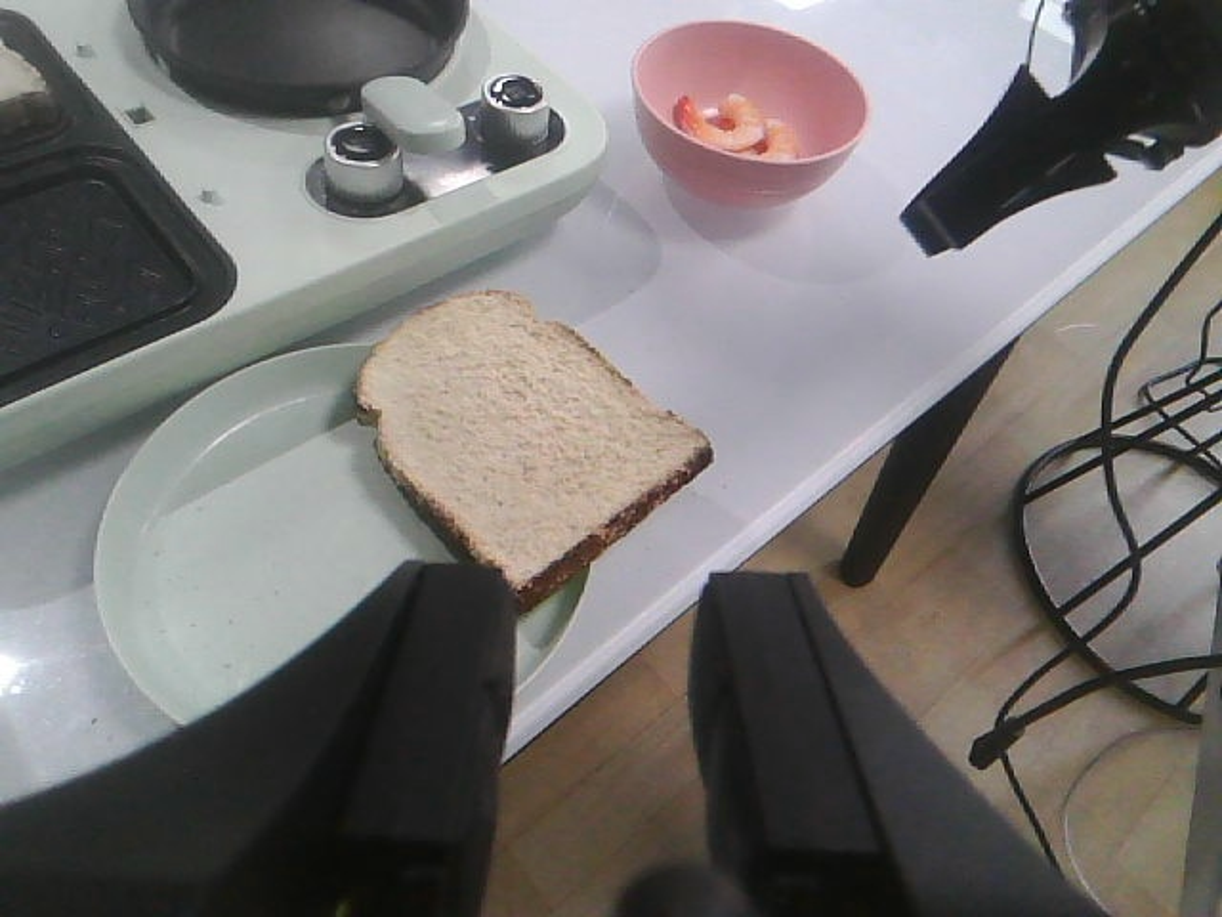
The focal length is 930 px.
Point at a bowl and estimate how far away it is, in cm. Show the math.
Location: (799, 85)
Edges: (636, 113), (867, 113)
Span in pixels = 867 - 636 = 231 px
Actual span ≈ 13.2 cm
Depth = focal length × actual span / span in pixels = 930 × 13.2 / 231 = 53.1 cm
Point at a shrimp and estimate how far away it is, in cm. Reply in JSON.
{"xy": [736, 132], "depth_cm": 55.7}
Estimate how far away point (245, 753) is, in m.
0.07
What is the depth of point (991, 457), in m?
1.49
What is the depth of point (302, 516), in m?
0.38
